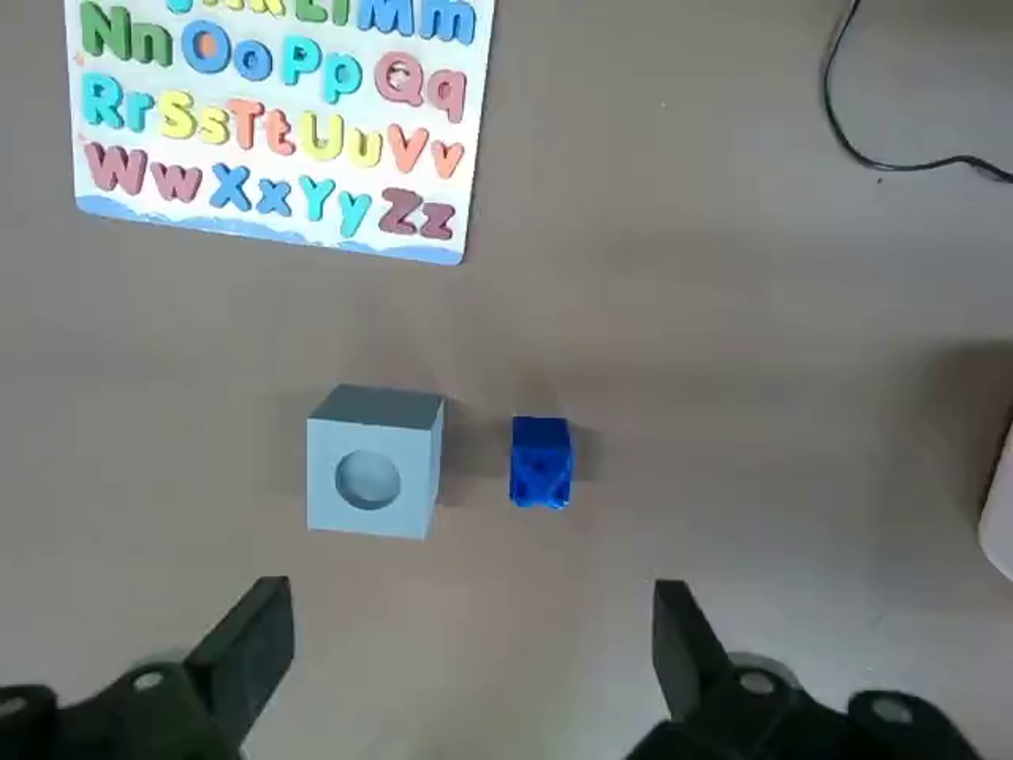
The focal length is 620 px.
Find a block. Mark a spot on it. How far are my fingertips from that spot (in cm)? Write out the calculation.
Where the fingertips would meet: at (476, 588), depth ≈ 15.6 cm
Block: at (374, 439), depth ≈ 44.6 cm
Ahead = object depth − fingertip depth = 44.6 − 15.6 = 29.0 cm
Right of the fingertips ≈ -9.0 cm
Down from the fingertips ≈ -1.4 cm
Distance = √(ahead² + right² + down²) = √(29.0² + (-9.0)² + (-1.4)²) = 30.4 cm
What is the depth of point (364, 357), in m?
0.506
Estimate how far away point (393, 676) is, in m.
0.604
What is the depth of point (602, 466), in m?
0.531
